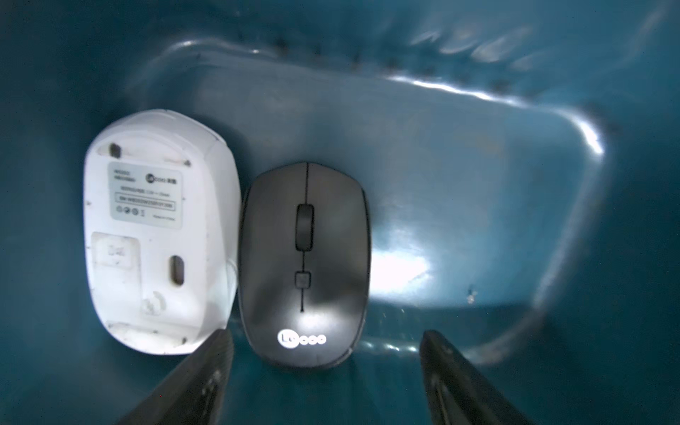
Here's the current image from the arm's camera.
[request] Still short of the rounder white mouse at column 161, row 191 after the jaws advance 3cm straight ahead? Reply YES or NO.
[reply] NO
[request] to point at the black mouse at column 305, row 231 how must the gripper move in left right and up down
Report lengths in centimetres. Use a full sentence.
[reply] To aim the arm at the black mouse at column 305, row 231, jog it 0.9cm to the left and 3.9cm up.
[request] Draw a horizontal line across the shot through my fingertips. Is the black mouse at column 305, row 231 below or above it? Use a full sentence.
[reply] The black mouse at column 305, row 231 appears above the fingertips in the shot.
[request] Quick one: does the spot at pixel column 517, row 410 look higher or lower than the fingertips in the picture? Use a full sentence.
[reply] The spot at pixel column 517, row 410 is lower in the picture.
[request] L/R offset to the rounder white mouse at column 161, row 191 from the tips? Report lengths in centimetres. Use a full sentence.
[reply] I need to move sideways to line up with the rounder white mouse at column 161, row 191, and the move is 5.6cm to the left.
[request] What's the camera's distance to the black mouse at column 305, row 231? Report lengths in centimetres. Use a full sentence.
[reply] Relative to the camera, the black mouse at column 305, row 231 sits at a depth of 9.1cm.
